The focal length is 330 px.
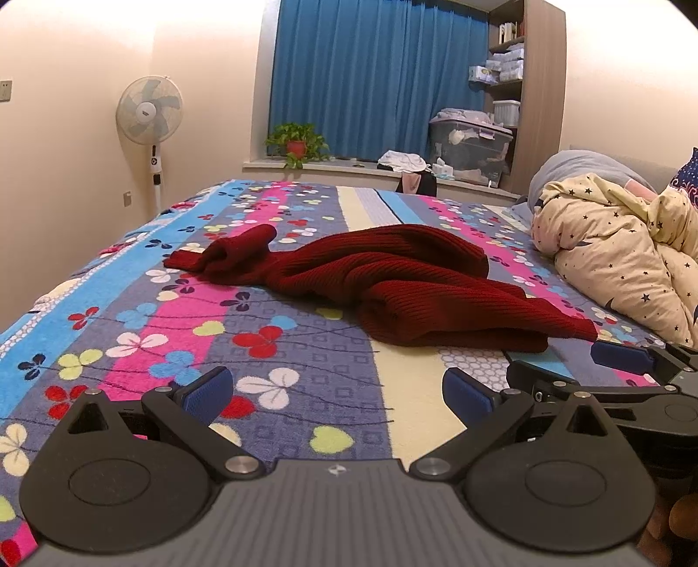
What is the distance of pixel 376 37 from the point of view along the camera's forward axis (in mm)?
2107

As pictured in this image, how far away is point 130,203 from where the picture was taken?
1.784 m

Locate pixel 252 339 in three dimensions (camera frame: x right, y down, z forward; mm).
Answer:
(-115, 63, 418)

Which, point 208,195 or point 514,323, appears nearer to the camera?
point 514,323

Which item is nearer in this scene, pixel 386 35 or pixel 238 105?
pixel 238 105

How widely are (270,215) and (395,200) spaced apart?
0.674m

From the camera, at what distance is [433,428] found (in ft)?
1.002

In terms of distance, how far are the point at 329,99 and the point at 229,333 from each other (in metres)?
2.539

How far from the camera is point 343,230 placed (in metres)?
0.918

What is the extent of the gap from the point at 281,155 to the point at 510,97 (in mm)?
1941

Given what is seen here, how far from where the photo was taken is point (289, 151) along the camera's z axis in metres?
2.094

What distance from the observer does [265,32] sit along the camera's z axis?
172.3 centimetres

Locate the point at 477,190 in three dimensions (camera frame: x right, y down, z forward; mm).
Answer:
(976, -717, 2089)

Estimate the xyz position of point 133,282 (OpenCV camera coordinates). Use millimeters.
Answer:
(-381, -17, 514)

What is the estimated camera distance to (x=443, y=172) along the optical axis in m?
2.121

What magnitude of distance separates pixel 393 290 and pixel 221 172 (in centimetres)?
193.8

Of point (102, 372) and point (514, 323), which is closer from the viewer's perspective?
point (102, 372)

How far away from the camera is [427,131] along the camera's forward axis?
2455mm

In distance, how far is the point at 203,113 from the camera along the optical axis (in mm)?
1764

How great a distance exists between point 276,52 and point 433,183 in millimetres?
1734

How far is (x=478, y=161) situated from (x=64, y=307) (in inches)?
95.91

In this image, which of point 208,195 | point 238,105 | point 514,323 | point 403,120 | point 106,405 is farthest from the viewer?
point 403,120

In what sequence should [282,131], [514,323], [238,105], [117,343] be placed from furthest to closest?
[282,131] > [238,105] > [514,323] > [117,343]
